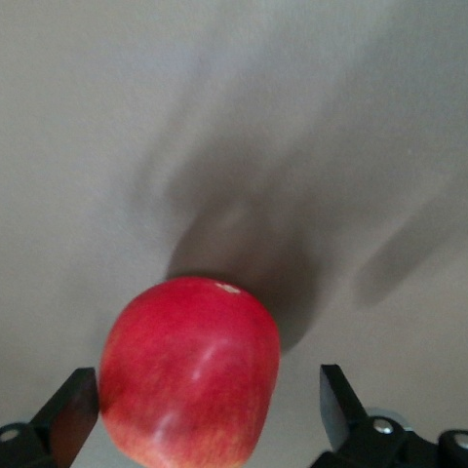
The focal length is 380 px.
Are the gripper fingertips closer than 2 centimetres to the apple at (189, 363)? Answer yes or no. No.
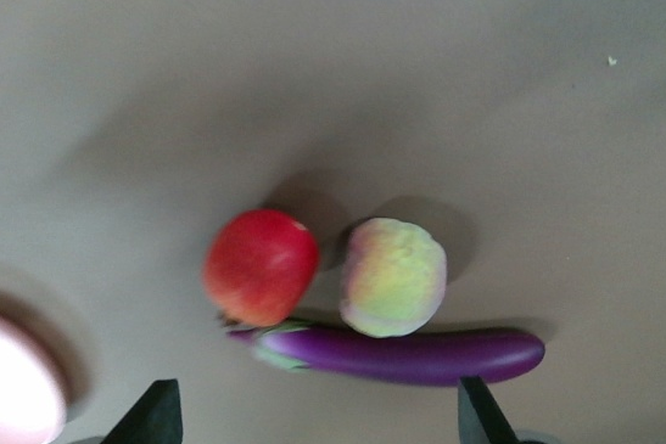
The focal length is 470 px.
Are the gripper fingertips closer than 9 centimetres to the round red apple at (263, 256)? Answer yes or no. No.
